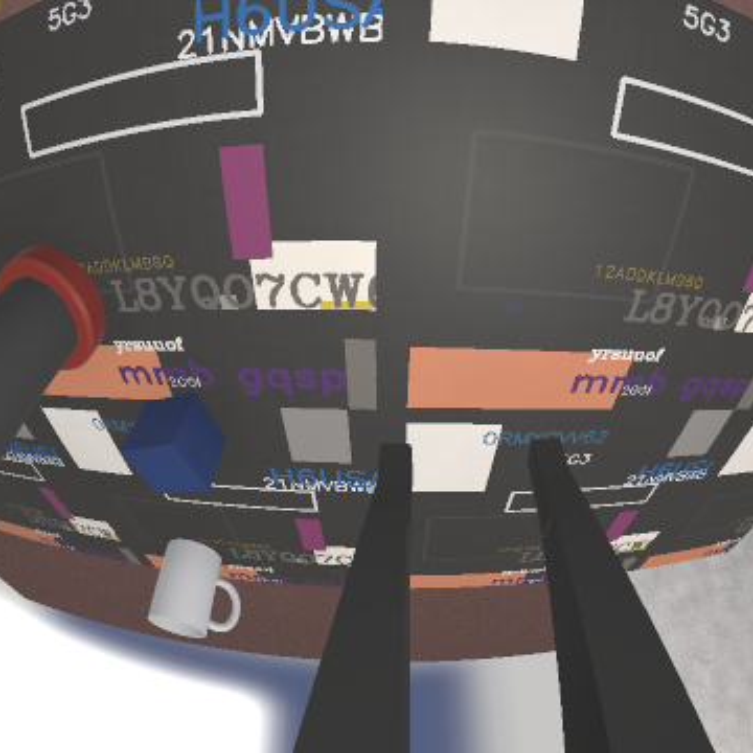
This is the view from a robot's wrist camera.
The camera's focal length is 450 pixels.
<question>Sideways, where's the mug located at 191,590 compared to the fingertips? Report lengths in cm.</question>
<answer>left by 25.3 cm</answer>
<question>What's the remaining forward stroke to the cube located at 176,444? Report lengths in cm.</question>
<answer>9.4 cm</answer>
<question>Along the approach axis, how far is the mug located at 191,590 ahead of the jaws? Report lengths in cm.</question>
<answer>8.3 cm</answer>
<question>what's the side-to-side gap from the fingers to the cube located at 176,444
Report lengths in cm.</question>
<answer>left by 16.9 cm</answer>
